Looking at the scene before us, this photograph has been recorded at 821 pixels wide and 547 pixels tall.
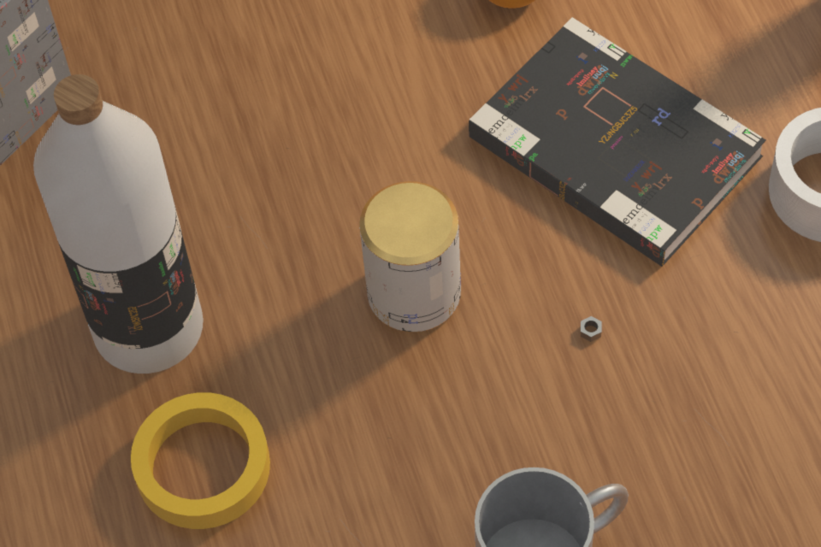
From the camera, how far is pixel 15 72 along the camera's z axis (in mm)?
1628

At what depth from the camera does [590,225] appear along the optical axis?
5.348 feet

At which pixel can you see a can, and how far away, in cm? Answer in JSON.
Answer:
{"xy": [411, 255], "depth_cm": 149.3}

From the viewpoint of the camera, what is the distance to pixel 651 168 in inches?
64.06

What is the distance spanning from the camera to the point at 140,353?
60.96 inches

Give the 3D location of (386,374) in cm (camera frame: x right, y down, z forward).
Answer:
(-1.8, 7.9, 156.7)

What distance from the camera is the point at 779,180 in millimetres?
1597

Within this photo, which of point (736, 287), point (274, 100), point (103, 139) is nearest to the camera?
point (103, 139)

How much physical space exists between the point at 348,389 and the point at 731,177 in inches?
13.88

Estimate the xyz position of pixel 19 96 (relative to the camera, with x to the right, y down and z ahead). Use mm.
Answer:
(-319, -145, 1650)

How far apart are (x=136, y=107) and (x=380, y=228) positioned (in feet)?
1.018

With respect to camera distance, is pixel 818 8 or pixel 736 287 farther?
pixel 818 8

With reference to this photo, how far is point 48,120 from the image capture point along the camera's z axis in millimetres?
1705

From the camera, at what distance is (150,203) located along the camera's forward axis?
1403mm

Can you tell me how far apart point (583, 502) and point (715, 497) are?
5.42 inches

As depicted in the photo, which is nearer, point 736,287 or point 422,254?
point 422,254

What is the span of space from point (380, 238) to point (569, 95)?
25.7cm

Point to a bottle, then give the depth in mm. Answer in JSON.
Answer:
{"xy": [118, 230], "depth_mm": 1400}

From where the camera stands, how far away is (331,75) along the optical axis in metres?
1.717
